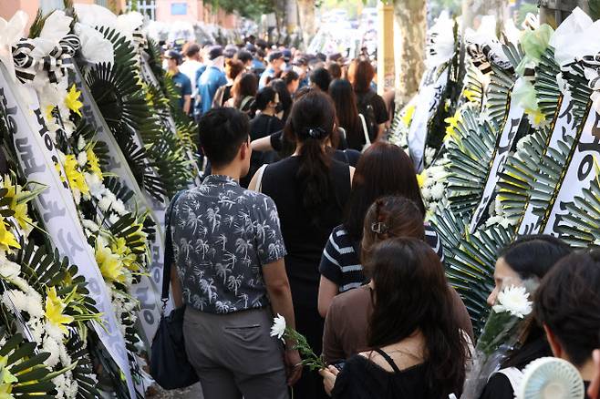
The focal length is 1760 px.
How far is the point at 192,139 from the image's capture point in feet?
52.2

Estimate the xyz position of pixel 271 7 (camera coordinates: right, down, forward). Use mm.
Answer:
(-1297, -8664, 79541)

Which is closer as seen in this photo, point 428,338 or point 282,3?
point 428,338

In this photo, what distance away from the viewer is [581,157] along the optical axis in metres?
7.48

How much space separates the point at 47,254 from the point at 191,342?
699 mm

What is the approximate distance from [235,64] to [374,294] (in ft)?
47.9

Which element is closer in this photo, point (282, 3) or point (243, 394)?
point (243, 394)

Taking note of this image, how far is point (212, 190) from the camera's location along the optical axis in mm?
7237

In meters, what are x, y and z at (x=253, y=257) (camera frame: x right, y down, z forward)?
(-0.19, 0.24, 7.17)

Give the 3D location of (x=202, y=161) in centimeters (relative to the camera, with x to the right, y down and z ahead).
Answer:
(-106, -41, 1915)

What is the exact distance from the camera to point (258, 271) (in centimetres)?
722

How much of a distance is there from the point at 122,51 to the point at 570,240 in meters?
5.30

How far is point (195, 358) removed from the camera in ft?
24.0

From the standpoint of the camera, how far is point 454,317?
5182mm

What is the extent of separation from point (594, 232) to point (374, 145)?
96cm

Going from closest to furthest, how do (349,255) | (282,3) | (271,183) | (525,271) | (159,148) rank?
1. (525,271)
2. (349,255)
3. (271,183)
4. (159,148)
5. (282,3)

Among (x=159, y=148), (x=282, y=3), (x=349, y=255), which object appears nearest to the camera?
(x=349, y=255)

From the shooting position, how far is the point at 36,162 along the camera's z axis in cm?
818

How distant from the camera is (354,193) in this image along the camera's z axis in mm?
7062

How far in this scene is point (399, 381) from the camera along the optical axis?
16.2 feet

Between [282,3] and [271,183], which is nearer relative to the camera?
[271,183]

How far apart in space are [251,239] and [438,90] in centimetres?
737

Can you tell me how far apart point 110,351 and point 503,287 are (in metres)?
3.68
